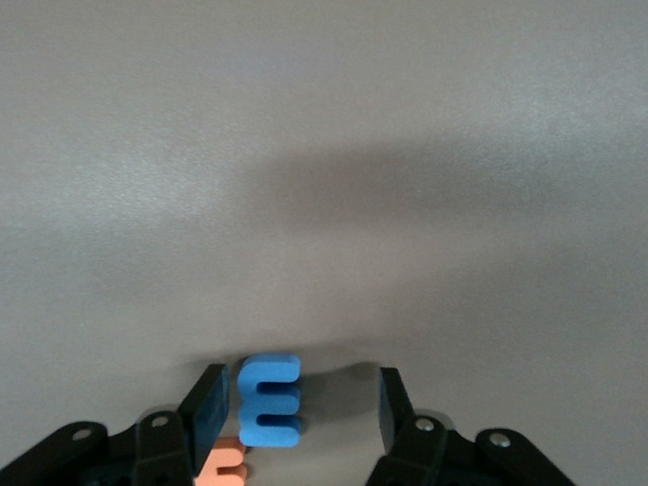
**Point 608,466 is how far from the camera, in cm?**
17.0 cm.

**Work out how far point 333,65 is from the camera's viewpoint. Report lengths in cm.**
14.3 cm.

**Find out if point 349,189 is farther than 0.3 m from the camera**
No.

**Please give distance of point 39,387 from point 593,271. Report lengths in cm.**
23.0 cm.

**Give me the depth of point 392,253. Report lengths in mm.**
154 mm.

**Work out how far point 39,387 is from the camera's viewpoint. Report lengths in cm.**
15.9 cm.

